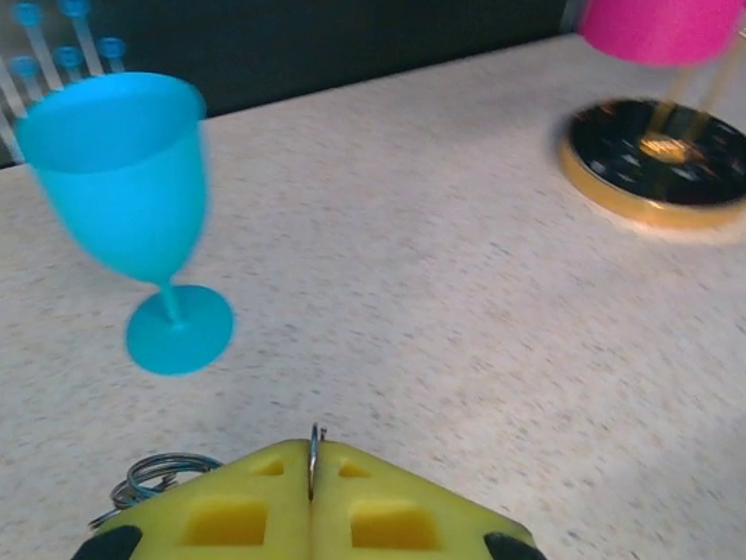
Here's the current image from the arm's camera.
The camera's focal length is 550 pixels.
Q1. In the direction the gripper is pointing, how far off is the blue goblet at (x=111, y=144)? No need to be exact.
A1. 21 cm

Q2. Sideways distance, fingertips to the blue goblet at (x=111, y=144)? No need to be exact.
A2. 11 cm left

